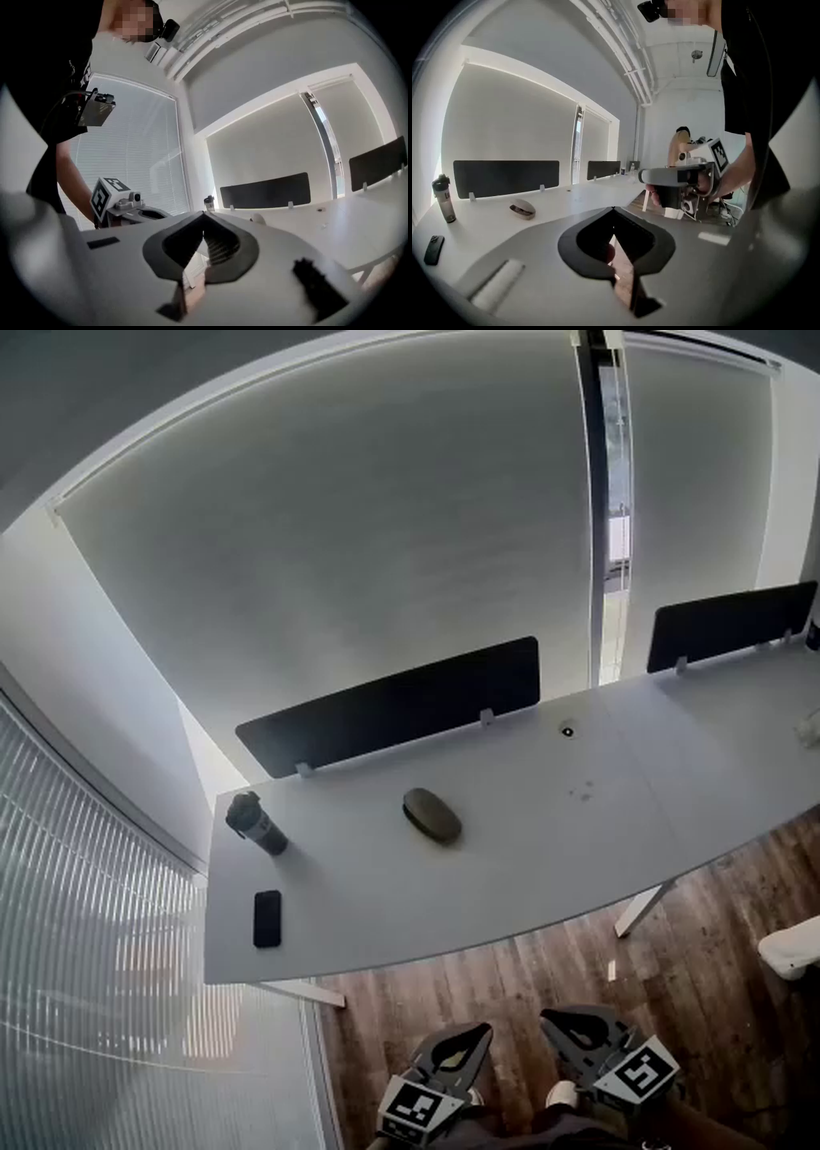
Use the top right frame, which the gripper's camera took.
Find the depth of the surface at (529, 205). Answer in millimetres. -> roughly 402 mm
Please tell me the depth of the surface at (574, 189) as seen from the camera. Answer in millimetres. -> roughly 826 mm
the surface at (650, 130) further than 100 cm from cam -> yes
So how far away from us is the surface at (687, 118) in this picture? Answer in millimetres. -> roughly 2411 mm
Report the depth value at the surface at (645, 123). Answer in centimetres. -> roughly 287.2 cm
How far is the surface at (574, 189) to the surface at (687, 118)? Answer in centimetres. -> roughly 342.9 cm
